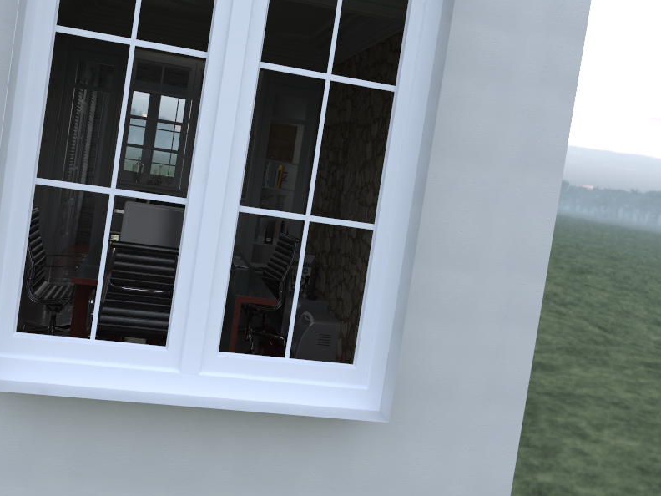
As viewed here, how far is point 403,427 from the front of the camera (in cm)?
315

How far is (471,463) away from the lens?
3.24 meters

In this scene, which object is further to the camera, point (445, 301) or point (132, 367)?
point (445, 301)

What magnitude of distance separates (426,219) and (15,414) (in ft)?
5.82

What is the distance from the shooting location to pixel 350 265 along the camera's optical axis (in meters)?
6.24

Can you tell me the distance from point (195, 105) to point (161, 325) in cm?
449

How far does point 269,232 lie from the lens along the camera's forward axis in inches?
336

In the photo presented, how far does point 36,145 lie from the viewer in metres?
2.59

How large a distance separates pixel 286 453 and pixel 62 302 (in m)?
2.81

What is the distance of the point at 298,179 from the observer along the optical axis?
27.8ft

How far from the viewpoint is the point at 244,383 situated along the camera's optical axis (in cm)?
284

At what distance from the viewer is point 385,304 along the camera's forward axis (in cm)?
293

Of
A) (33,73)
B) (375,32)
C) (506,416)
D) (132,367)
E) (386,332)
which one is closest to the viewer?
(33,73)

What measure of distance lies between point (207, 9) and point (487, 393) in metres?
5.07

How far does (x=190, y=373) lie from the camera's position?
110 inches

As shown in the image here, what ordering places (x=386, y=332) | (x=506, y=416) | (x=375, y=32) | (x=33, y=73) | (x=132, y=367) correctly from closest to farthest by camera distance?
(x=33, y=73), (x=132, y=367), (x=386, y=332), (x=506, y=416), (x=375, y=32)

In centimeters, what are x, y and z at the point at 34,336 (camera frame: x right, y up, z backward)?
(-107, -32, -267)

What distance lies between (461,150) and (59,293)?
11.6 ft

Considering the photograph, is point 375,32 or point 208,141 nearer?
point 208,141

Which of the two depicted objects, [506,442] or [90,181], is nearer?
[506,442]

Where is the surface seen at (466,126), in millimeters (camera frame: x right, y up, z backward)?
(562, 504, -3053)

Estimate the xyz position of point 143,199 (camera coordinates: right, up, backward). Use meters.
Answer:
(-1.69, 0.43, -6.62)

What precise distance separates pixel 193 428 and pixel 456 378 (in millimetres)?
1115
